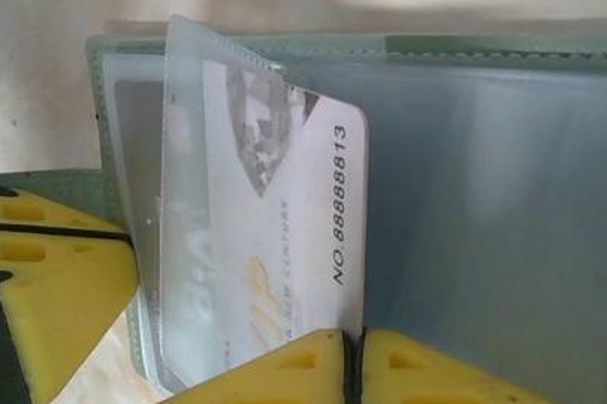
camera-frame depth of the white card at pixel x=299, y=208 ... 3.9 in
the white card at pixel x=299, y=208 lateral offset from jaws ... left: 0.4 in
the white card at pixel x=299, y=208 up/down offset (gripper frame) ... up: 0.8 in
